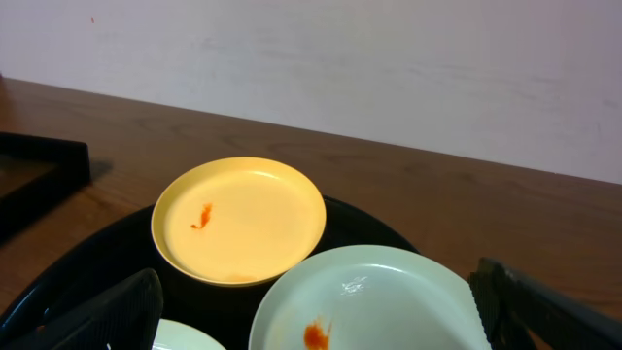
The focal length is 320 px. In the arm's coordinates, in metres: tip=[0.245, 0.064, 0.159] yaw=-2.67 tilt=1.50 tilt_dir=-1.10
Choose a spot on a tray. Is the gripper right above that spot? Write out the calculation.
Tray: pixel (87, 272)
Spot straight below the gripper: below the image
Gap right in the image ≈ -0.197 m
Gap up in the image ≈ 0.144 m
Image right, in the arm's axes = (cos(yaw), sin(yaw)) = (cos(-2.67), sin(-2.67)) = (-0.891, -0.454)
Image up, in the arm's axes = (-sin(yaw), cos(yaw)) = (0.454, -0.891)
Move = gap right · image right + gap up · image up = -0.197 · (-0.891, -0.454) + 0.144 · (0.454, -0.891) = (0.241, -0.039) m
Target = tip + move = (0.245, 0.064) + (0.241, -0.039) = (0.486, 0.025) m
Length of the move = √(0.241² + (-0.039)²) = 0.244 m
Lined up (within 0.02 m)? 0.244 ≥ 0.02, so no
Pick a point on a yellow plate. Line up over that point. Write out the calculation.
Yellow plate: pixel (239, 220)
Spot straight below the gripper: below the image
Gap right in the image ≈ -0.069 m
Gap up in the image ≈ 0.217 m
Image right, in the arm's axes = (cos(yaw), sin(yaw)) = (cos(-2.67), sin(-2.67)) = (-0.891, -0.454)
Image up, in the arm's axes = (-sin(yaw), cos(yaw)) = (0.454, -0.891)
Move = gap right · image right + gap up · image up = -0.069 · (-0.891, -0.454) + 0.217 · (0.454, -0.891) = (0.160, -0.162) m
Target = tip + move = (0.245, 0.064) + (0.160, -0.162) = (0.405, -0.098) m
Length of the move = √(0.160² + (-0.162)²) = 0.228 m
Lined up before moving (within 0.02 m)? 0.228 ≥ 0.02, so no
